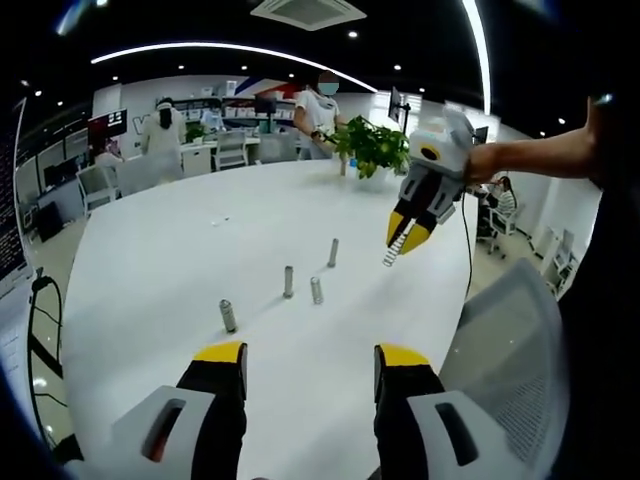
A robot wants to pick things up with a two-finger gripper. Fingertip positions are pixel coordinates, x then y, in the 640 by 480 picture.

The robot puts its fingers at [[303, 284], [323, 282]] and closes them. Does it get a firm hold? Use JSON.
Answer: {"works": true}

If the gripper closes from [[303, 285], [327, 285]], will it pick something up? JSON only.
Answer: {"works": true}

